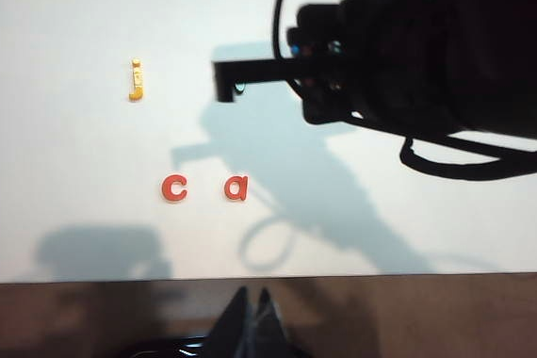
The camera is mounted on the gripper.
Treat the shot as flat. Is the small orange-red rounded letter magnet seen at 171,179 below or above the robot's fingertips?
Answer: Above.
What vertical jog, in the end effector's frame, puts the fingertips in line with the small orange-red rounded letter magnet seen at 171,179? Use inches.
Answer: 6.0 inches down.
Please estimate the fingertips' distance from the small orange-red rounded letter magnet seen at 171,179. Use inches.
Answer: 12.7 inches.
